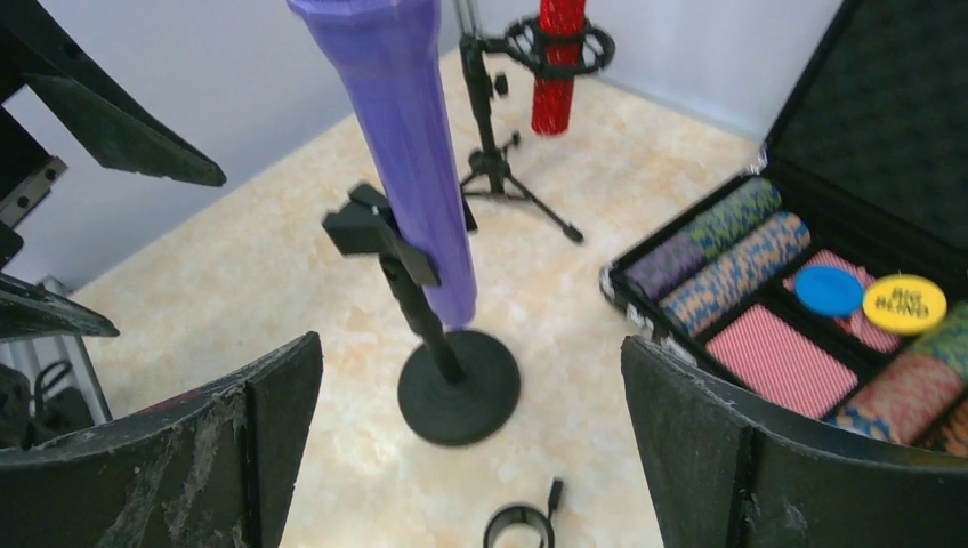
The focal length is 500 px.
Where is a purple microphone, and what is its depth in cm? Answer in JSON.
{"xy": [374, 34], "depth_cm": 14.6}
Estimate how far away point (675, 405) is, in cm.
10.8
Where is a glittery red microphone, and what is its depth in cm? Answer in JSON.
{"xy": [549, 105], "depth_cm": 47.6}
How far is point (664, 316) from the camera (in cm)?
40.7
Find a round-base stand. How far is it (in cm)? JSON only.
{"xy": [454, 413], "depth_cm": 41.6}
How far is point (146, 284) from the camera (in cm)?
59.6
